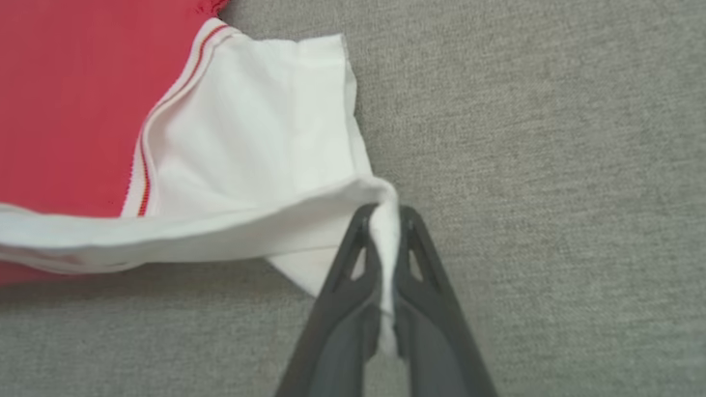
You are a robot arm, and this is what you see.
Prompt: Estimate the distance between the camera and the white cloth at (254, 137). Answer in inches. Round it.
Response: 6

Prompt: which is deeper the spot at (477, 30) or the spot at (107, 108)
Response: spot at (107, 108)

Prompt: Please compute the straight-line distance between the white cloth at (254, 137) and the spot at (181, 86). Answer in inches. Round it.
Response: 2

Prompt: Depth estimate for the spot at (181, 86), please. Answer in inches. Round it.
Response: 7

